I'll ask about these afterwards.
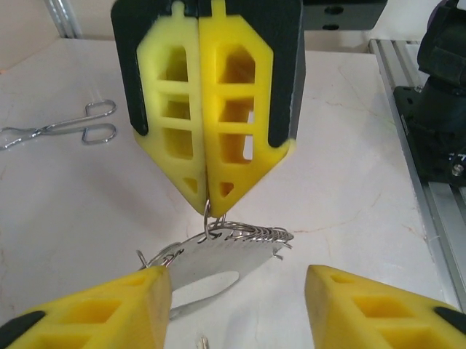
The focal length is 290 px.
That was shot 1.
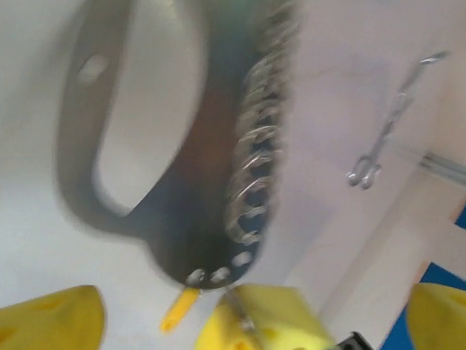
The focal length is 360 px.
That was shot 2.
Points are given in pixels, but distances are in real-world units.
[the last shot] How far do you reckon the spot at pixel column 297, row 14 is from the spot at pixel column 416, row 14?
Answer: 0.250 meters
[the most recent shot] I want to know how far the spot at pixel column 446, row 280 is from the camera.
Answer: 0.751 meters
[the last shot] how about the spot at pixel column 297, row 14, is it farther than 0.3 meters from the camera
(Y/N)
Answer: N
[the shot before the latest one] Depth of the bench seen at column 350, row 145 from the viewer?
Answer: 0.364 meters
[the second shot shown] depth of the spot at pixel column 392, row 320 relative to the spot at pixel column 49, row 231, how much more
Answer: 0.557 meters
